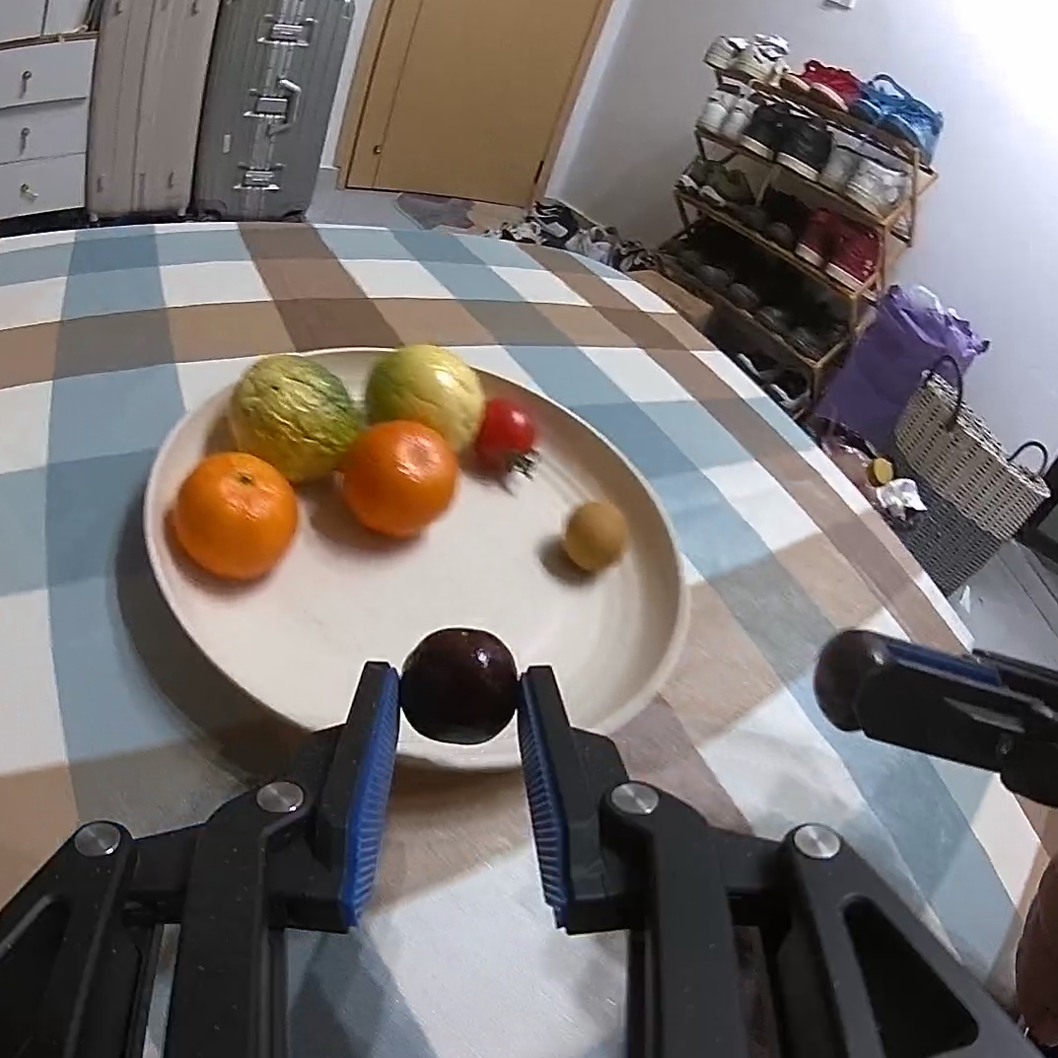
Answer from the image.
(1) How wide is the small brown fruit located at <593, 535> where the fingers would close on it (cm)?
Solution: Approx. 3.1 centimeters
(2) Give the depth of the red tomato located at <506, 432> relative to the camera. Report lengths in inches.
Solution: Approx. 11.3 inches
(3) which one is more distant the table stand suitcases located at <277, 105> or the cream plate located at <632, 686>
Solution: The table stand suitcases
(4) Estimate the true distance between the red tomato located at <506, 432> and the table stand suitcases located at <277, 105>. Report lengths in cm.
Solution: Approx. 182.3 centimeters
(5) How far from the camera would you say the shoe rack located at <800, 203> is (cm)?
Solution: Approx. 146.7 centimeters
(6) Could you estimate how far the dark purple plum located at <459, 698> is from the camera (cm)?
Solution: Approx. 11.9 centimeters
